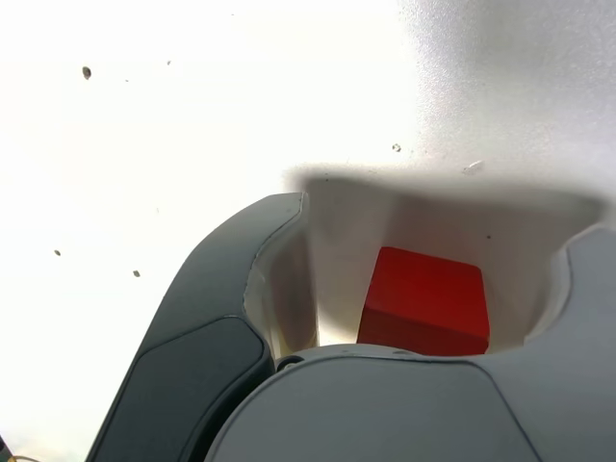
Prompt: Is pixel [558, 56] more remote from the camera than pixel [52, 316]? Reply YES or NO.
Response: NO

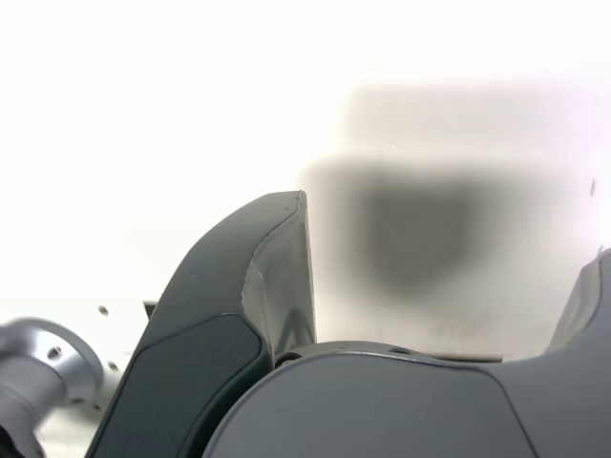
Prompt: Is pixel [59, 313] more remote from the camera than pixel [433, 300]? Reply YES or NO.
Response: YES

